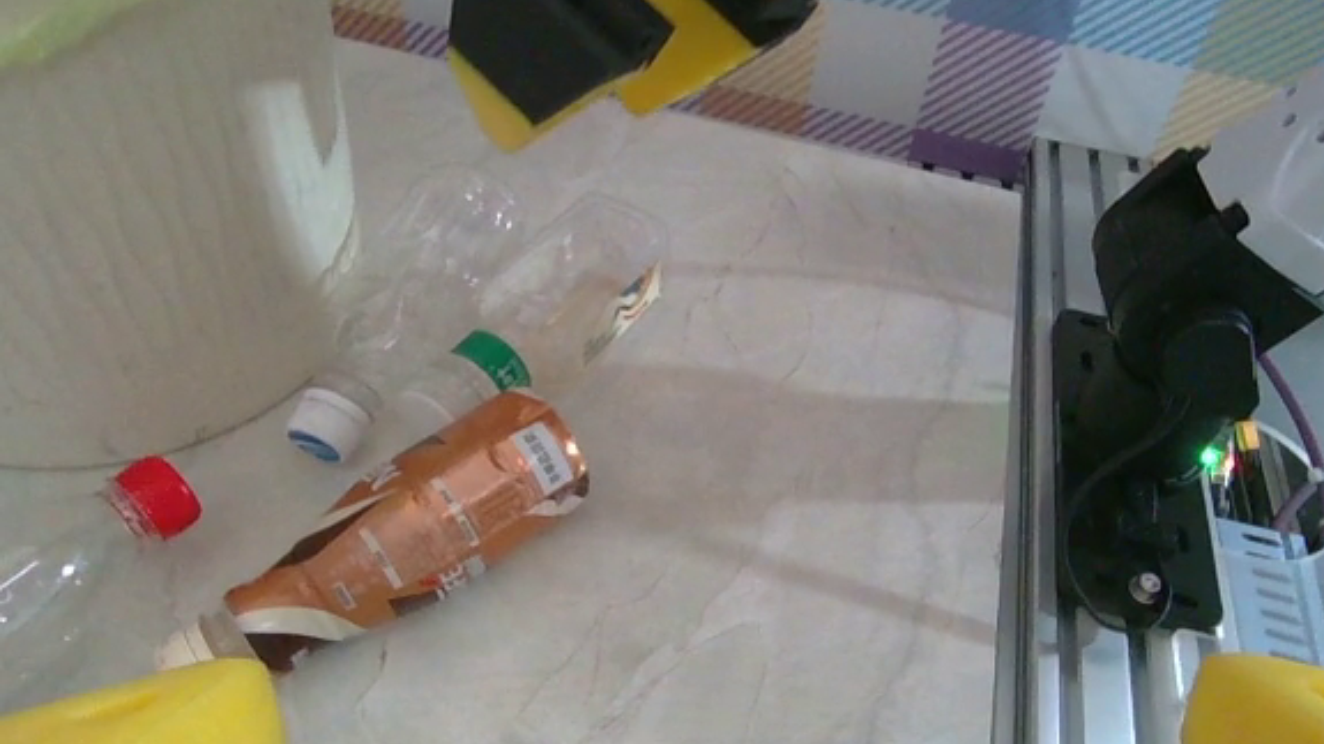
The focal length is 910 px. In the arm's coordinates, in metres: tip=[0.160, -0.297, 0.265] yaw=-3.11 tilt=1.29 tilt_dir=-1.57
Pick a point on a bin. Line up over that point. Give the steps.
Bin: pixel (137, 155)
Where the gripper would land: below the picture
Gap right in the picture ≈ -0.193 m
Gap up in the picture ≈ 0.228 m
Picture right, in the arm's axes = (cos(yaw), sin(yaw)) = (cos(-3.11), sin(-3.11)) = (-1.000, -0.032)
Picture up, in the arm's axes = (-sin(yaw), cos(yaw)) = (0.032, -1.000)
Move = gap right × picture right + gap up × picture up = -0.193 × (-1.000, -0.032) + 0.228 × (0.032, -1.000) = (0.200, -0.222) m
New position = tip + move = (0.160, -0.297) + (0.200, -0.222) = (0.360, -0.519) m
Distance to move = √(0.200² + (-0.222)²) = 0.299 m
Already lined up (within 0.02 m)? 0.299 ≥ 0.02, so no
